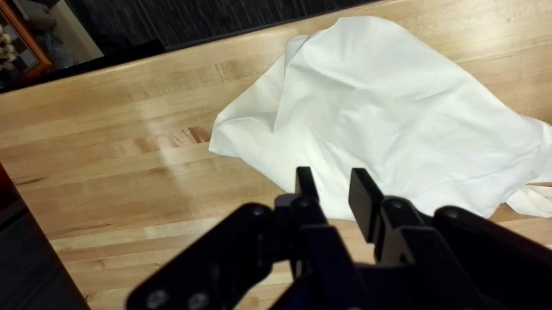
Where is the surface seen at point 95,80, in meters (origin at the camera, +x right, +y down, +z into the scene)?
(-0.256, -0.107, 0.450)

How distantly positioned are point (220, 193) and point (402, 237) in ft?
1.395

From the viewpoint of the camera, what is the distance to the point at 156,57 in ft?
1.397

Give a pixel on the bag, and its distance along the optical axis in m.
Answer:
(388,108), 0.297 m

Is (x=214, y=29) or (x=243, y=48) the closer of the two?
(x=243, y=48)

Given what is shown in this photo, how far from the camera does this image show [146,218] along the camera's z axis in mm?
541

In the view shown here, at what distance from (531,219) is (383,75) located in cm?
37.6

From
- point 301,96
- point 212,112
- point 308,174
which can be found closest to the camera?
point 308,174

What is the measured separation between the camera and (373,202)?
0.439 ft

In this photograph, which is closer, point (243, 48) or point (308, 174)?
point (308, 174)

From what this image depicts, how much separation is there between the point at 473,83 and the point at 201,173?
0.371 meters

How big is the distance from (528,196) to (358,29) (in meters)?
0.350

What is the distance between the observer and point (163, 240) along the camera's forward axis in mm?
555

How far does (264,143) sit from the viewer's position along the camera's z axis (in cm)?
36.3

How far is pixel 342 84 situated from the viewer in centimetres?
29.1

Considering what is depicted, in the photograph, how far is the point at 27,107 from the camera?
48.0cm

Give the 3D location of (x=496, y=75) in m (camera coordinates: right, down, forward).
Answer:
(0.273, -0.099, 0.393)

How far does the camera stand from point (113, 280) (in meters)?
0.608
